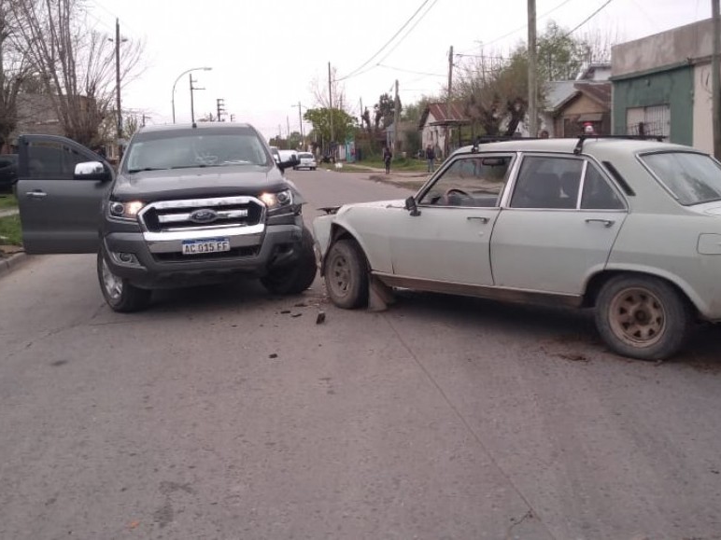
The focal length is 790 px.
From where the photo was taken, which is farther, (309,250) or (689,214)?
(309,250)

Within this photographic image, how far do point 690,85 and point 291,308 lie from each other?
58.4ft

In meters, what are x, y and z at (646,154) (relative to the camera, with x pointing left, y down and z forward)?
(-2.18, -0.88, 6.03)

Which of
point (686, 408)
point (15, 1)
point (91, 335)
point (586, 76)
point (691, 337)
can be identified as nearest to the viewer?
point (686, 408)

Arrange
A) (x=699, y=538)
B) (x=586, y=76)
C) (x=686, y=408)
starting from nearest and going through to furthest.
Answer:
(x=699, y=538), (x=686, y=408), (x=586, y=76)

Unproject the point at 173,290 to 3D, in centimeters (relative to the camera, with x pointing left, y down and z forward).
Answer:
(225, 25, 950)

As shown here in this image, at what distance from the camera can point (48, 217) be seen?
8987 mm

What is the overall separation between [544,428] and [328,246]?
3915mm

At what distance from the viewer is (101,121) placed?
99.2 ft

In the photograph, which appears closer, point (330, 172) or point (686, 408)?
point (686, 408)

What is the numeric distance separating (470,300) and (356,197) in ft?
54.8

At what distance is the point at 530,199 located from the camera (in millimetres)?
6399

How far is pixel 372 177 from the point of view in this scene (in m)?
39.5

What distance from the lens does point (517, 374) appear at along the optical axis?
5.68m

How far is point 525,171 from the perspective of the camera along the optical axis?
6.50 m

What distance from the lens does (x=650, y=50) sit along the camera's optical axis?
24.0m

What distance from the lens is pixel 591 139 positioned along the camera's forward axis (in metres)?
6.38

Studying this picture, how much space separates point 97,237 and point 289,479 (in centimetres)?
586

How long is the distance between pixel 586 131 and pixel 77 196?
602cm

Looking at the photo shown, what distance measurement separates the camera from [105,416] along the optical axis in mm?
5076

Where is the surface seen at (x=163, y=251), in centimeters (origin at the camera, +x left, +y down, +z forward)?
(187, -18, 749)

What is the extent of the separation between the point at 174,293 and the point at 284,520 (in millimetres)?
6060

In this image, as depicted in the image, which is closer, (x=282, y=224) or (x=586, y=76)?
(x=282, y=224)
